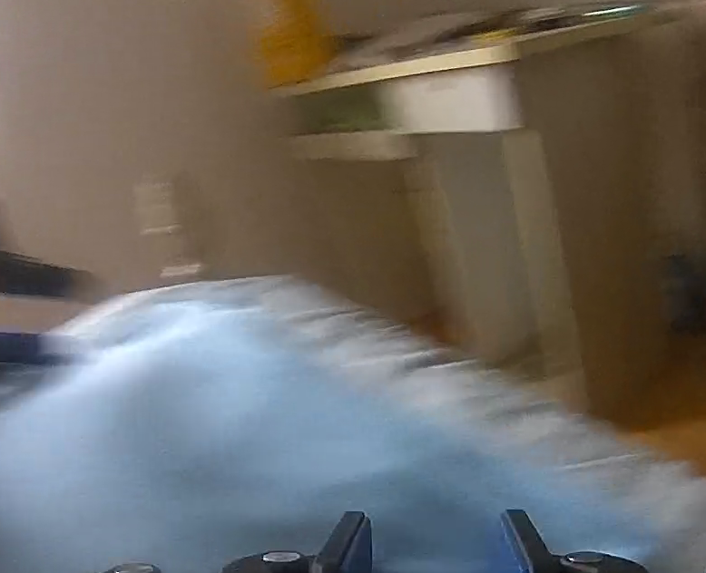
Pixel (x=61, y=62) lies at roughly 1.38 meters from the camera.
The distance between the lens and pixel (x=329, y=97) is 1.35 meters.
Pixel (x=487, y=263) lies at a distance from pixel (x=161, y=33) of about 0.90 meters.
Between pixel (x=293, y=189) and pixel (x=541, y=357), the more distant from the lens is pixel (x=293, y=189).
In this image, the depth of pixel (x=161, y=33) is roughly 1.44 meters.
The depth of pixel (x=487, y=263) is 1.33 meters.
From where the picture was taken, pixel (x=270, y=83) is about 1.45 meters away.
